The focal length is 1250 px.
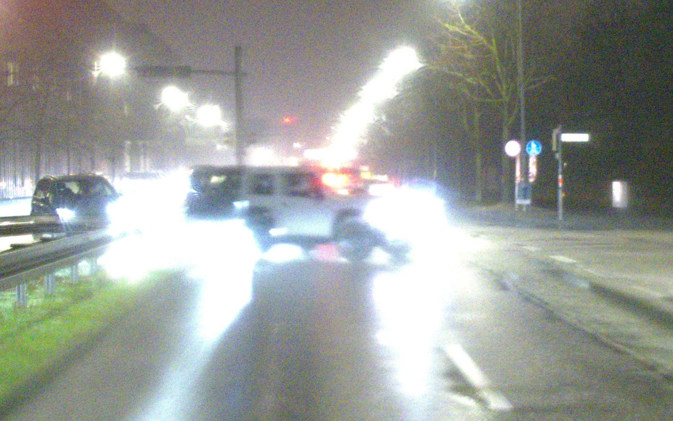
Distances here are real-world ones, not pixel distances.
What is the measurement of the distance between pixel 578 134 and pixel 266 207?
81.2 ft

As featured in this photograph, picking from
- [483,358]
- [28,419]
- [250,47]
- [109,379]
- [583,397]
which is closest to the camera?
[28,419]

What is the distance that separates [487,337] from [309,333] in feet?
5.91

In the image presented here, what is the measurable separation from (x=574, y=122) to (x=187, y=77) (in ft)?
46.8

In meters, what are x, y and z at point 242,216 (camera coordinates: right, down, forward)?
(-1.80, 0.11, 23.94)

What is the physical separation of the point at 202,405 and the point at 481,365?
9.46 ft

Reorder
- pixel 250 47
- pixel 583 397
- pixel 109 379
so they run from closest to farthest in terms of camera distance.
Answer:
pixel 583 397
pixel 109 379
pixel 250 47

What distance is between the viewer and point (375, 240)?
2228 centimetres

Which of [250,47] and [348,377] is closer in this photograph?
[348,377]

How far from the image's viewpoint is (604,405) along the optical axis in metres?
8.85

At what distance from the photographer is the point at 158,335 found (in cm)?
1236

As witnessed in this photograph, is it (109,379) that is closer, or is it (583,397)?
(583,397)

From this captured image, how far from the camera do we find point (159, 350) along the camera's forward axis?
36.7 ft

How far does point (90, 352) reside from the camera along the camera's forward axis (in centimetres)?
1057

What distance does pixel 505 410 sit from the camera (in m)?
8.45

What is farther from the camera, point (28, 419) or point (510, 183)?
point (510, 183)

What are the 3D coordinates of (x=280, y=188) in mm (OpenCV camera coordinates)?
(-1051, -409, 23384)

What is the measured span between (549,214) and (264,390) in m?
40.8

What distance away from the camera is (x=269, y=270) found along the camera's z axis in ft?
66.1

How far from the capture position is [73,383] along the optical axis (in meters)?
9.51

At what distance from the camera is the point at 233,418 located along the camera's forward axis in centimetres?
831

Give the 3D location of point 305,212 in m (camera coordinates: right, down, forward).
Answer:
(-0.58, 0.04, 23.06)

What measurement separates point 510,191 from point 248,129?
13193mm
